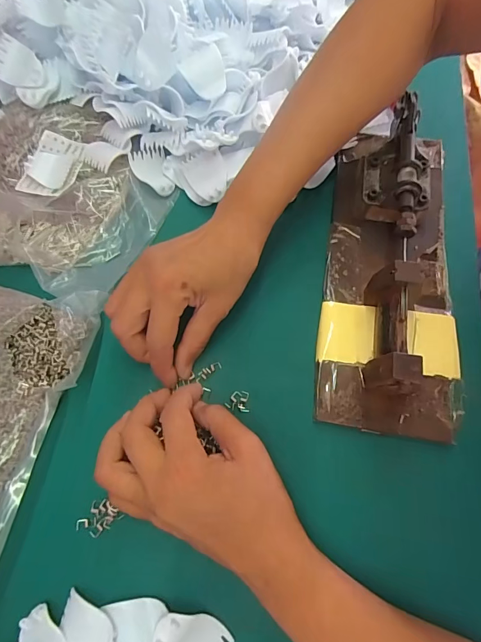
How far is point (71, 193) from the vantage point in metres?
0.356

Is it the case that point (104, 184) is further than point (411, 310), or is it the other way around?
point (104, 184)

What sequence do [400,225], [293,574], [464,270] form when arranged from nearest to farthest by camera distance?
[293,574] → [400,225] → [464,270]

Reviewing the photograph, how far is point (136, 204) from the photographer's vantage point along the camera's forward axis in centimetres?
35.0

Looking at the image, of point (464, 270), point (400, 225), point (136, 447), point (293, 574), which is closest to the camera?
point (293, 574)

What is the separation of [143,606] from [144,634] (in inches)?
0.57

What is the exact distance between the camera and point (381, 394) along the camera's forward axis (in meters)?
0.284

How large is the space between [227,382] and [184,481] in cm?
9.6

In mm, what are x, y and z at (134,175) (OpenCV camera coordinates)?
(-100, -137, 352)

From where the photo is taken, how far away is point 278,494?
0.750 ft

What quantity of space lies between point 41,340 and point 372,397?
0.880 feet

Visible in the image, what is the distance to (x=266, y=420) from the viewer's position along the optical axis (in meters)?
0.290

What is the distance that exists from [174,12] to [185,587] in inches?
18.01

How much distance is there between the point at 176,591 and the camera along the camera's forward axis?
0.824ft

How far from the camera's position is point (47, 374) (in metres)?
0.298

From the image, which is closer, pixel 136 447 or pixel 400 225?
pixel 136 447

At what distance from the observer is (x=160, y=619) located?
232 mm

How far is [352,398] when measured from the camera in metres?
0.283

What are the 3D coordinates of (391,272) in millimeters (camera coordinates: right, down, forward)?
(109, -35, 267)

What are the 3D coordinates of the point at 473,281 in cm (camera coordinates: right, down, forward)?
(53.7, -9.0, 85.8)

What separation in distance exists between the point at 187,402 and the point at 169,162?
0.237 m

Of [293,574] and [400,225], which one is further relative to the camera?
[400,225]

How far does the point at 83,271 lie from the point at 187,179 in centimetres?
12.9
